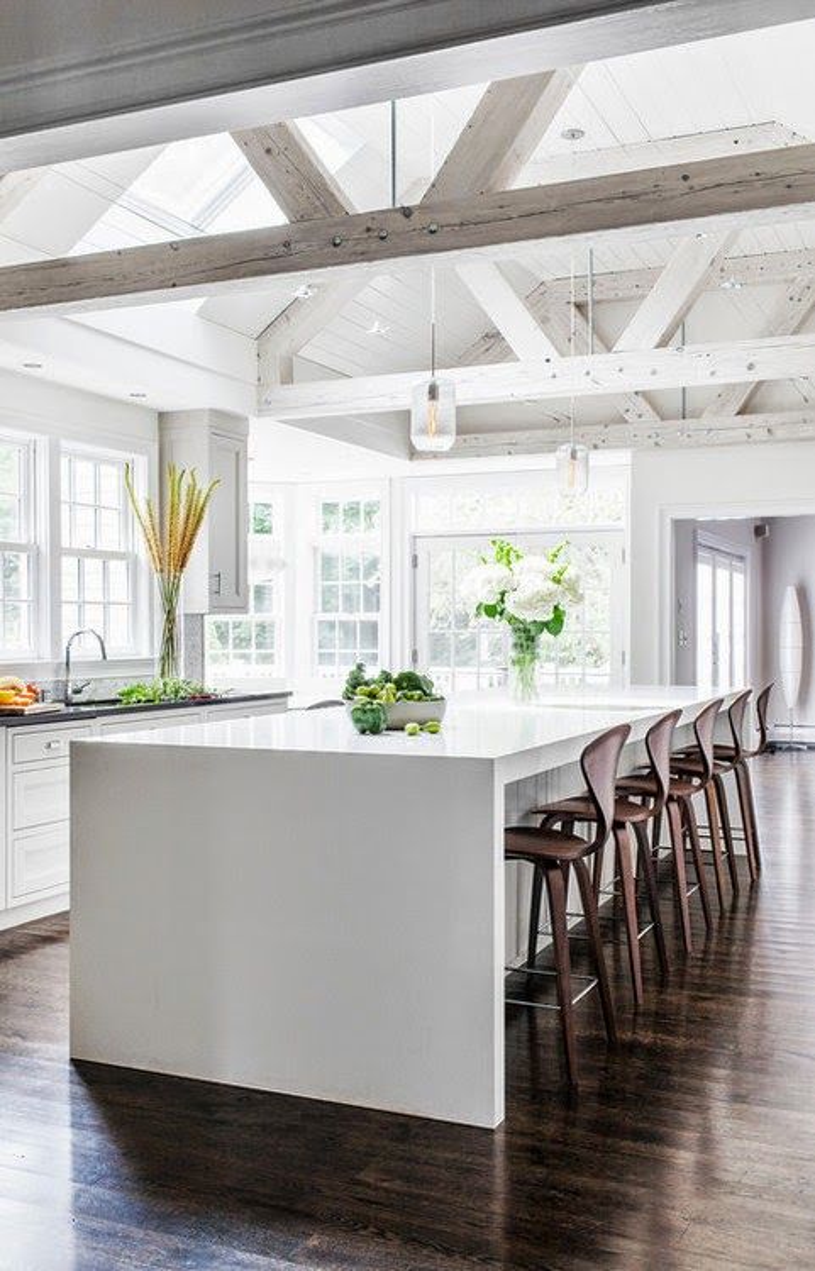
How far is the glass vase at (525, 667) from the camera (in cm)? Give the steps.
Opposite edges: (525, 625), (525, 700)
Physical size ≈ 32.0 cm
Size in pixels = 700 - 625 = 75 px
Focal length ≈ 1240 px
Depth = focal length × physical size / size in pixels = 1240 × 32.0 / 75 = 529.1 cm
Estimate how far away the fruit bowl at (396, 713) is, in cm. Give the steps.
Opposite edges: (350, 715), (444, 715)
Physical size ≈ 29.3 cm
Size in pixels = 444 - 350 = 94 px
Depth = focal length × physical size / size in pixels = 1240 × 29.3 / 94 = 386.5 cm
